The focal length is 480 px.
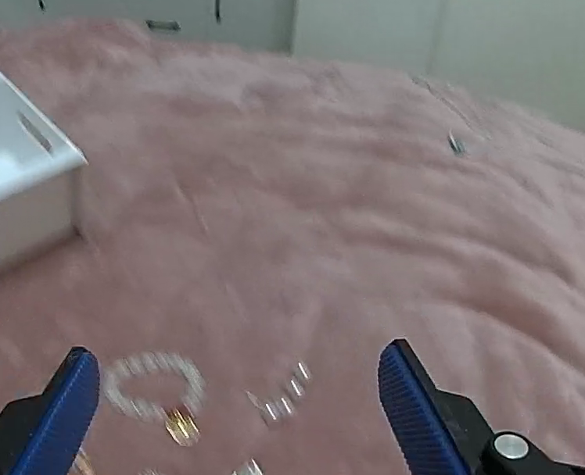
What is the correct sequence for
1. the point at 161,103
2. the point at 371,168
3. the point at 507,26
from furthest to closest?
1. the point at 507,26
2. the point at 161,103
3. the point at 371,168

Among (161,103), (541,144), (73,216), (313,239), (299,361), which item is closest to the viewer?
(299,361)

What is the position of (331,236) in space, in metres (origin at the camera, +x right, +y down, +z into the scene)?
(0.038, -0.001, 0.465)

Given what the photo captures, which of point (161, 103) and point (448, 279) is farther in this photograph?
point (161, 103)

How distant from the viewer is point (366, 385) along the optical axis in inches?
13.61

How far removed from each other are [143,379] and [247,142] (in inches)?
12.95

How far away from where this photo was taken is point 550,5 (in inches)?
42.37

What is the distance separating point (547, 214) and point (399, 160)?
0.195m

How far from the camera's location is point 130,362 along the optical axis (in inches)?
13.09

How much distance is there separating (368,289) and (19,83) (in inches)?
20.30

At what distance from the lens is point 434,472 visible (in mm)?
71

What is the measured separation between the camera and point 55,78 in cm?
59.6

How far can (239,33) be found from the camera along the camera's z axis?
1599mm

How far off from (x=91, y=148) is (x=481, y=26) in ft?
3.606

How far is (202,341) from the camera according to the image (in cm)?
35.8

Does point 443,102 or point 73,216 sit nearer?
point 73,216

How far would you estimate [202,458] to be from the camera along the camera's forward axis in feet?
0.957

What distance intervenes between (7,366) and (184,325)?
144 millimetres

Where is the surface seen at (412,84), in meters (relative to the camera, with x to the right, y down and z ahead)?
(0.200, -0.247, 0.743)

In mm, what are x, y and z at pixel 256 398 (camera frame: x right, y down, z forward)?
(-24, 116, 330)

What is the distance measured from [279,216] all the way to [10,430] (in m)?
0.410

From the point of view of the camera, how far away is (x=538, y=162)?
2.005 ft

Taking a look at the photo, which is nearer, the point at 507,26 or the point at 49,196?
the point at 49,196
